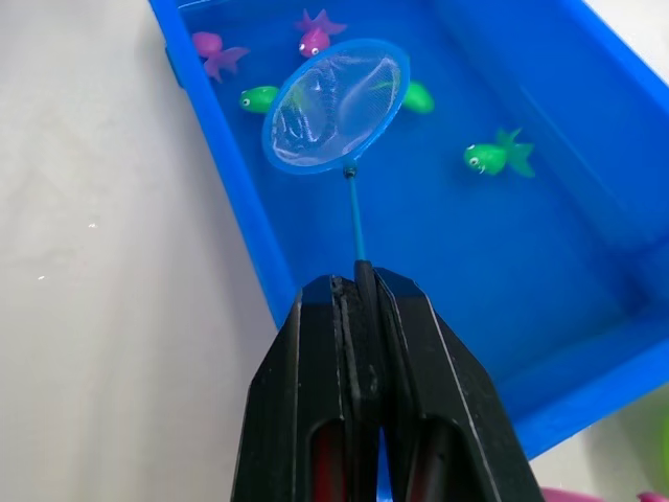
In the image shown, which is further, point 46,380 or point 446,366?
point 46,380

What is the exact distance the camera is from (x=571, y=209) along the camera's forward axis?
219mm

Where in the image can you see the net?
(335, 106)

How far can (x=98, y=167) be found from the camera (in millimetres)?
242

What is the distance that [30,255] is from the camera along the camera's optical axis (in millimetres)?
219

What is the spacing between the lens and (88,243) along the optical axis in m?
0.222

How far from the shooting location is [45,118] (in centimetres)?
25.7

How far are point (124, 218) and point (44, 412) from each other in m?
0.103

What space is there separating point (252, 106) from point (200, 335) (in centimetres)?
12.7

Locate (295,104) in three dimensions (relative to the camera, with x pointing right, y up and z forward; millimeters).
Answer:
(-19, 68, 195)

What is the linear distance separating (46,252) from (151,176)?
0.069 meters

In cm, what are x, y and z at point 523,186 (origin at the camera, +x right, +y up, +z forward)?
(10.3, 3.3, 22.2)

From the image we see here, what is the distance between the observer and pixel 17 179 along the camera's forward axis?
0.238 metres

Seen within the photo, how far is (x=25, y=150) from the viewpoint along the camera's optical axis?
0.810 ft

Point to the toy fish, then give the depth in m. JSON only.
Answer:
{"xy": [501, 157], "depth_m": 0.217}

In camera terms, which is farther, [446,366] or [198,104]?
[198,104]

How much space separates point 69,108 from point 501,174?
0.885 feet

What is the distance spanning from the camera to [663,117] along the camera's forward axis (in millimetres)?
176
